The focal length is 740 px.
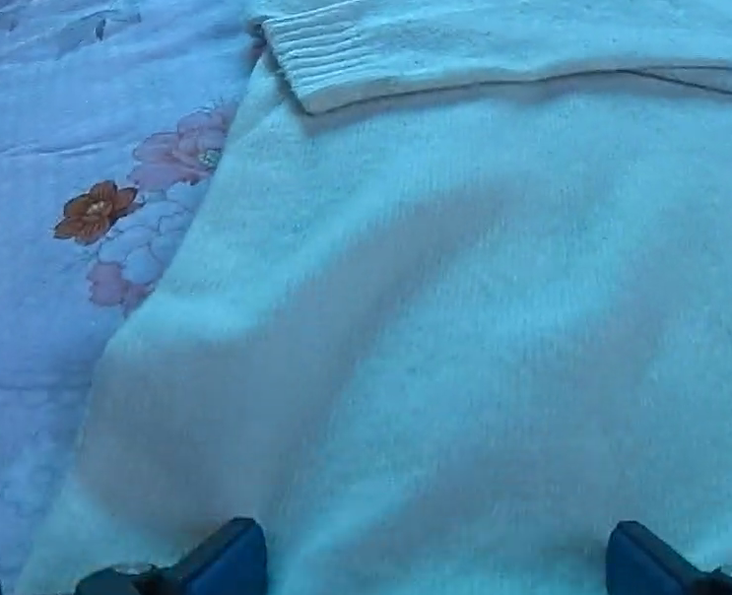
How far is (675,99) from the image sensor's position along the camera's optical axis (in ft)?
0.920

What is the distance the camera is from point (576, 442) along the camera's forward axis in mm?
166

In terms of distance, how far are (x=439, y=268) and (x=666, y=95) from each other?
0.487ft

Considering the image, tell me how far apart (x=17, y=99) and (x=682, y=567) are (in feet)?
1.155

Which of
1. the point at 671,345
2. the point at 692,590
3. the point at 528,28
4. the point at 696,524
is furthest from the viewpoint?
the point at 528,28

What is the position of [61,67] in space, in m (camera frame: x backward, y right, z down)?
(-0.352, -0.162, -0.123)

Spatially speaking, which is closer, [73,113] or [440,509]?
[440,509]

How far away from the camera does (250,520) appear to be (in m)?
0.145

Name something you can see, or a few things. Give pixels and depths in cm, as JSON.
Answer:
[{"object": "sweater", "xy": [607, 328], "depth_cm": 19.0}]

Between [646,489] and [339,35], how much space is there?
23.6 cm

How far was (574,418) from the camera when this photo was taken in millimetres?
171

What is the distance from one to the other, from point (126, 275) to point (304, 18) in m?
0.159

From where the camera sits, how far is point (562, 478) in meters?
0.160

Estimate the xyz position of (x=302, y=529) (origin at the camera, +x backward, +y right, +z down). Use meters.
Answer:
(-0.157, -0.015, 0.051)

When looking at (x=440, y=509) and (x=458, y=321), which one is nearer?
(x=440, y=509)

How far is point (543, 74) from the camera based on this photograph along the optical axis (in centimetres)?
28.5

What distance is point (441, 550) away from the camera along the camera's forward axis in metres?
0.149

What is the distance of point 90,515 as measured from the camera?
0.156m
